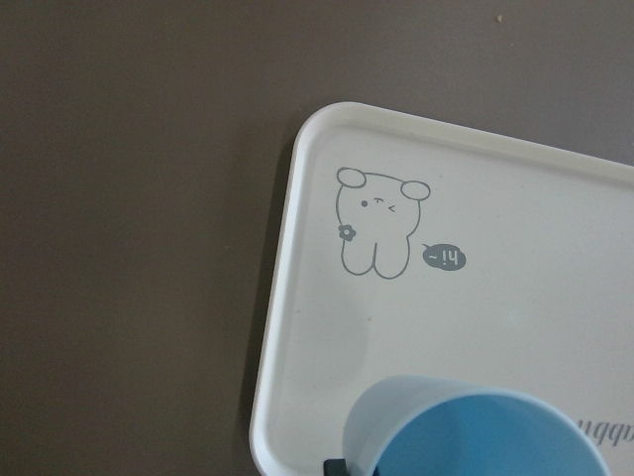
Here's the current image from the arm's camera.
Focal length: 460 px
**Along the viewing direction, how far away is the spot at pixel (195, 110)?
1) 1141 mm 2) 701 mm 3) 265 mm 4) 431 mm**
3

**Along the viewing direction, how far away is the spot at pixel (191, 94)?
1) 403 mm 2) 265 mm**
2

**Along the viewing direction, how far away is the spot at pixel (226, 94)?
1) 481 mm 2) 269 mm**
2

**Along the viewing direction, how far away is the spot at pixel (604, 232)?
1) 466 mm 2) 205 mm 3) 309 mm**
3

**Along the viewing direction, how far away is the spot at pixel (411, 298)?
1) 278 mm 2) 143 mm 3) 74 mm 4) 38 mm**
1

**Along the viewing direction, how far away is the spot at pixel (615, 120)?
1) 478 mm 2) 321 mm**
2

